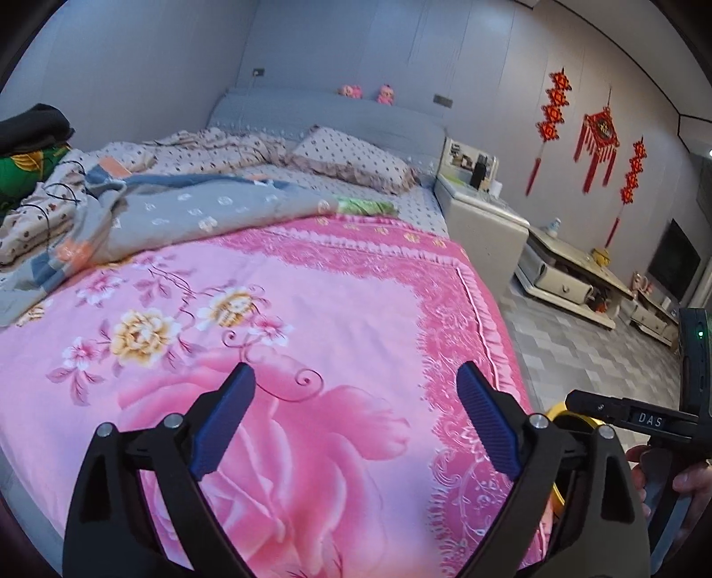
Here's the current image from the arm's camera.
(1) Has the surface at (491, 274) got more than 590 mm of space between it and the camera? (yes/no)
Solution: yes
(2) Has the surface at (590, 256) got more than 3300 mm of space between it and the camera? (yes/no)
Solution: no
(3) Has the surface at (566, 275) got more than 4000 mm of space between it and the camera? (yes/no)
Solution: no
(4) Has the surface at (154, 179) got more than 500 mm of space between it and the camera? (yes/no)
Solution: yes
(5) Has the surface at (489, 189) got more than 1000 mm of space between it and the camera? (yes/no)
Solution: yes
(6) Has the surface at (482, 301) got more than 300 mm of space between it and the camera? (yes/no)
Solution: yes
